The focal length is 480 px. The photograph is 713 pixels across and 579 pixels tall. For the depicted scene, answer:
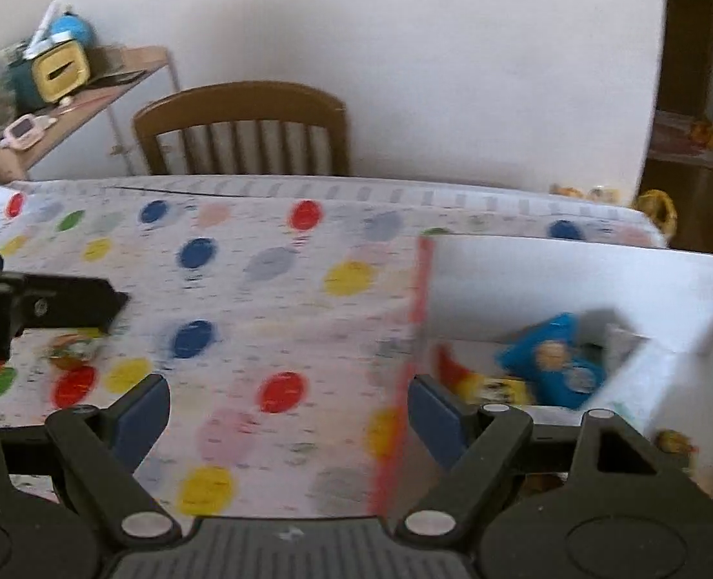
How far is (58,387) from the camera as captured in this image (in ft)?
1.241

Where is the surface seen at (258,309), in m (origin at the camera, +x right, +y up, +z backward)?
(-0.091, -0.019, -0.442)

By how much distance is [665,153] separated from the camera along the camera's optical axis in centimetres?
205.3

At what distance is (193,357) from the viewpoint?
15.82 inches

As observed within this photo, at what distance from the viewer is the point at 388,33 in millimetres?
1019

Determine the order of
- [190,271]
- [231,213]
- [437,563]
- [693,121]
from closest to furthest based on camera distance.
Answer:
[437,563]
[190,271]
[231,213]
[693,121]

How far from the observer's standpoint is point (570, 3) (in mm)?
879

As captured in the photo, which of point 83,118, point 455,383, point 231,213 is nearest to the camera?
point 455,383

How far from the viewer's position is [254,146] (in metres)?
0.935

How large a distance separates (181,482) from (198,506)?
0.99 inches

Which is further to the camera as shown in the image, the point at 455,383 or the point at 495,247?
the point at 495,247

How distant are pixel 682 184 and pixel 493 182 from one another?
1.357 m

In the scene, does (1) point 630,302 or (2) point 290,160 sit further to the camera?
(2) point 290,160

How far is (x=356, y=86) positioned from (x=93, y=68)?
723 millimetres

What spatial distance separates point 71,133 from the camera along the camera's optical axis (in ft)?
2.684

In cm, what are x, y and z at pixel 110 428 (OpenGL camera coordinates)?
(-5.0, -2.9, -8.7)

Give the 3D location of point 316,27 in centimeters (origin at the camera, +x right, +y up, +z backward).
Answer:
(-8.0, 62.7, -103.6)

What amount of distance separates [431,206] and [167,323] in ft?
1.010

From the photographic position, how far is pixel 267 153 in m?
0.929

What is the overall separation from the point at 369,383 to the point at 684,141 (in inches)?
105.52

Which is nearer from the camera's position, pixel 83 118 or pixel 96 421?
pixel 96 421

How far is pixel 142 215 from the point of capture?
1.886 feet

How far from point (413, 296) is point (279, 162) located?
23.82 inches
